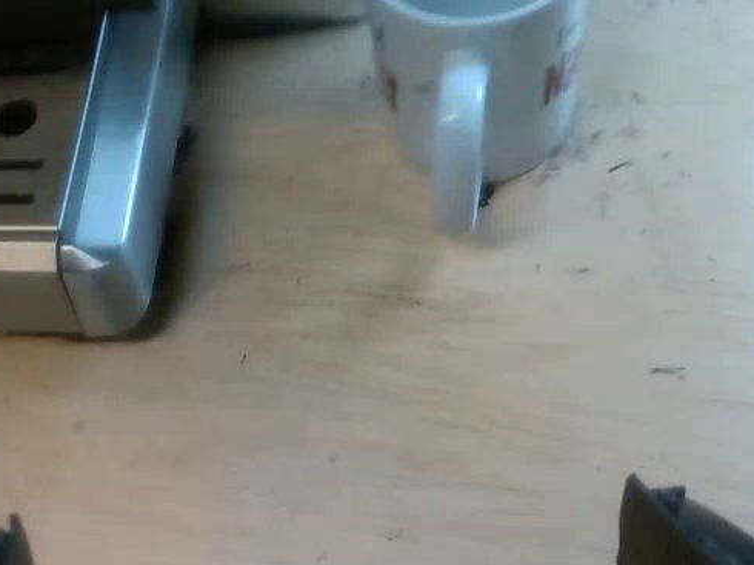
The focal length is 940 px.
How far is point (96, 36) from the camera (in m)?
0.387
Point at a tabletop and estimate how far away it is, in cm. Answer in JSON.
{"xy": [345, 462], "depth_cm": 36.0}
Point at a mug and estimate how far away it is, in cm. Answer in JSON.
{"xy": [476, 93], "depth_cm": 32.1}
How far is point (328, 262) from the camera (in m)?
0.397
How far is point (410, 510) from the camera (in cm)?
34.8
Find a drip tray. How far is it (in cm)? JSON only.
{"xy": [116, 185], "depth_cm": 36.1}
